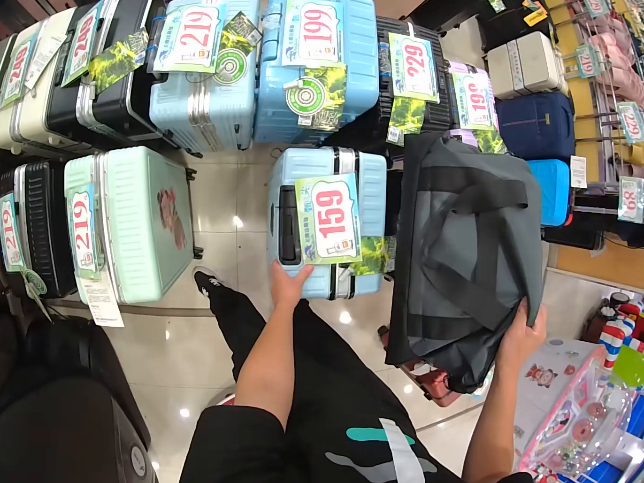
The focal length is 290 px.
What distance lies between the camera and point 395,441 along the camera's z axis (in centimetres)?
31.8

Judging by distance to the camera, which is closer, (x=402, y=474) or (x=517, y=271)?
(x=402, y=474)

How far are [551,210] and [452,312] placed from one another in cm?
110.8

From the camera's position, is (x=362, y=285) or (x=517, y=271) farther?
(x=362, y=285)

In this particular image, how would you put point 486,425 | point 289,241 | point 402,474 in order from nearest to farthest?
point 402,474, point 486,425, point 289,241

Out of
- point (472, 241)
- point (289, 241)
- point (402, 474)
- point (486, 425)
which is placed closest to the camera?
point (402, 474)

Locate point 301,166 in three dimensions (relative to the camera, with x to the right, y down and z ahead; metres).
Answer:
(-0.048, -0.174, 0.661)

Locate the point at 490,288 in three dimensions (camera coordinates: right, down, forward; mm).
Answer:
(288, 85, 432)

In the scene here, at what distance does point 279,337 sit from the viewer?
0.50 meters

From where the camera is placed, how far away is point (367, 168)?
70.5 cm

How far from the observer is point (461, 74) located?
0.77m

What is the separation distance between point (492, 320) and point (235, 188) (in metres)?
1.07

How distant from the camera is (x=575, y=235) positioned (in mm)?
1348

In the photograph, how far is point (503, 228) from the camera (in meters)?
0.42

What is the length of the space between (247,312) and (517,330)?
34.58 inches

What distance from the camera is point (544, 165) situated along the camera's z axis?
1.07 meters

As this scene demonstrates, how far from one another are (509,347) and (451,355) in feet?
0.51

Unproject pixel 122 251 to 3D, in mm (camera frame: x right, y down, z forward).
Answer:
(-470, 28, 562)

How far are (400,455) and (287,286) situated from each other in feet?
1.41

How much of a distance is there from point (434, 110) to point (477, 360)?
2.208 feet

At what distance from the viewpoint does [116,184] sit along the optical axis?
0.54 m

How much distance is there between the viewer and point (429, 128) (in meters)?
0.75
